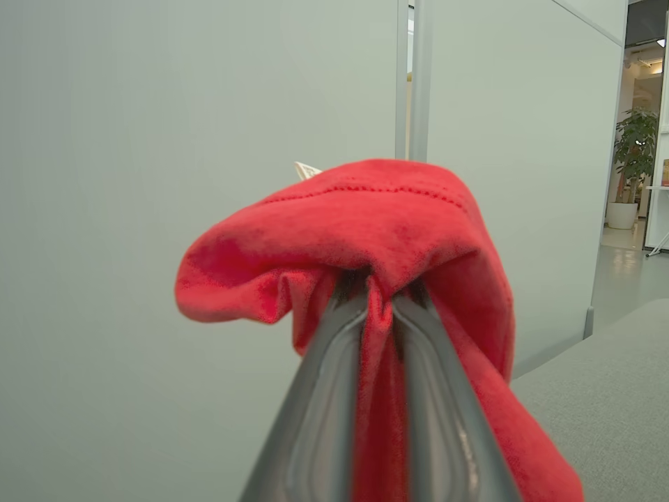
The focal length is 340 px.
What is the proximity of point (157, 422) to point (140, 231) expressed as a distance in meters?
0.288

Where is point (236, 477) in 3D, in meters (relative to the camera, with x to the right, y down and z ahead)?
(-0.168, 0.393, 0.612)

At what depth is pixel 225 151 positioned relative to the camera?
50.9 cm

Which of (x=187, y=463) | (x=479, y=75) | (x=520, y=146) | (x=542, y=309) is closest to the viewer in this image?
(x=187, y=463)

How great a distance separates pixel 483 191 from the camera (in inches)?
32.00

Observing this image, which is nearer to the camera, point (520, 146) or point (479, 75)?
point (479, 75)

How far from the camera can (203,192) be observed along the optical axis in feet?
1.655

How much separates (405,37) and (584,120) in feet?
2.383

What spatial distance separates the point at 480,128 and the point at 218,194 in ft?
2.000

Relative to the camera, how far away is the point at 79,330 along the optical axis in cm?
46.0

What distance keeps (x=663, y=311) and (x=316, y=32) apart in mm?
1171

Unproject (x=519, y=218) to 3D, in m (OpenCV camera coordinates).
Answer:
(0.517, -0.090, 0.899)

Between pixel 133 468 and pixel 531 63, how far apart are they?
3.821ft

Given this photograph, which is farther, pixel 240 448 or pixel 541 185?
pixel 541 185

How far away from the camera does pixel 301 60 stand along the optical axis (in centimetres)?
53.9

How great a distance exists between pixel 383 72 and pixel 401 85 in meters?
0.049

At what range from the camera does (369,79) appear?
0.610 m

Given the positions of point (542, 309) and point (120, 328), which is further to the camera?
point (542, 309)

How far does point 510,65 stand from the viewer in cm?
77.1

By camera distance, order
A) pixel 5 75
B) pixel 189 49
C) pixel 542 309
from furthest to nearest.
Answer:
pixel 542 309 > pixel 189 49 > pixel 5 75

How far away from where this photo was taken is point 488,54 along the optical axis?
73.1 cm

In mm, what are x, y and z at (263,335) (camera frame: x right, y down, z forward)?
(-117, 142, 592)

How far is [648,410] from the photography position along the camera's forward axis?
479 mm
